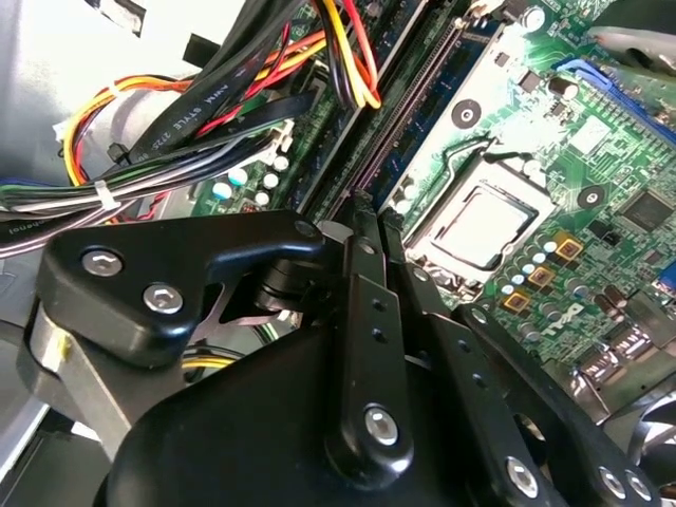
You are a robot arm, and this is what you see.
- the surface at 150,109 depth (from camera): 18 centimeters
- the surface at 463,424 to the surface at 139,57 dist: 18 centimeters
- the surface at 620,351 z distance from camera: 24 centimeters
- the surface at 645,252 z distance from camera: 21 centimeters
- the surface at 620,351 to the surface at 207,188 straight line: 24 centimeters
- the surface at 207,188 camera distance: 18 centimeters
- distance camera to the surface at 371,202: 18 centimeters
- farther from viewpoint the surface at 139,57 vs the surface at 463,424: the surface at 139,57
